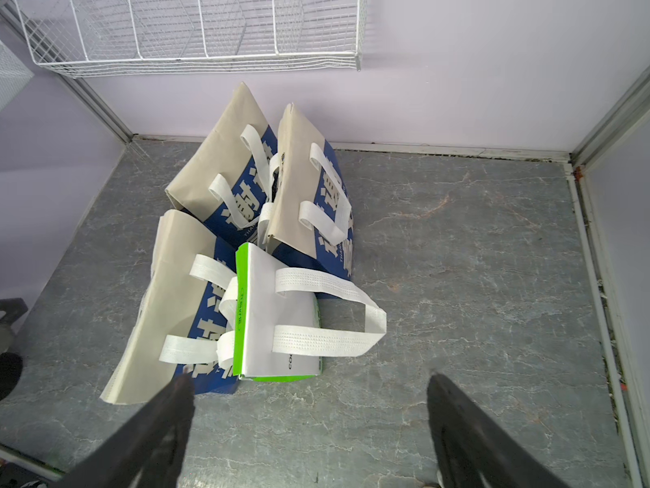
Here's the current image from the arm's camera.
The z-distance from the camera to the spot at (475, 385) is 448 millimetres.
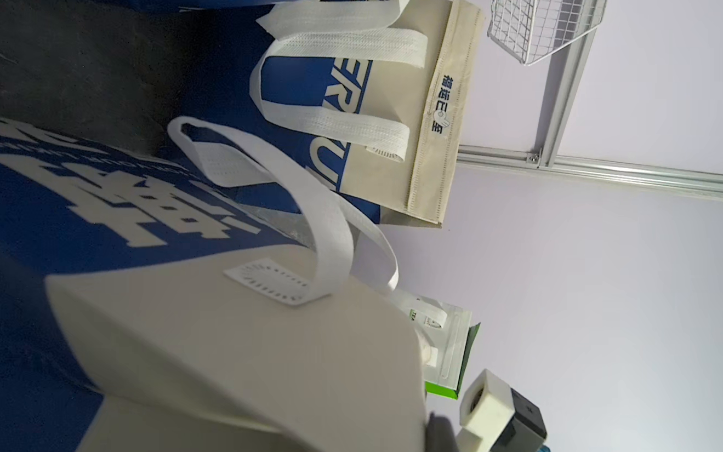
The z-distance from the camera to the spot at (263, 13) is 294 millimetres.
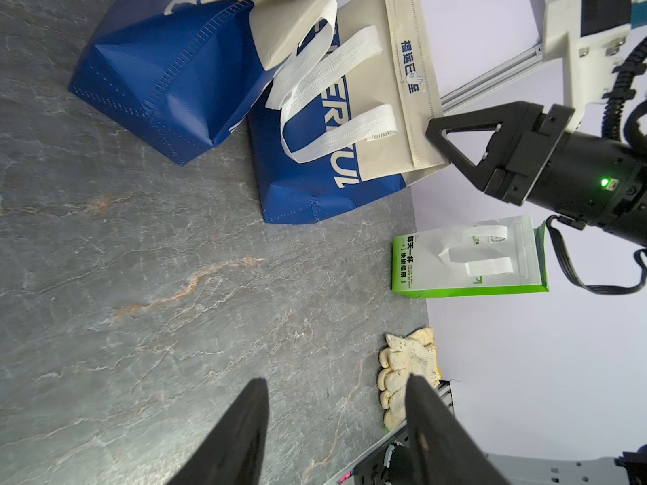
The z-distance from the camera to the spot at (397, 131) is 267 millimetres.
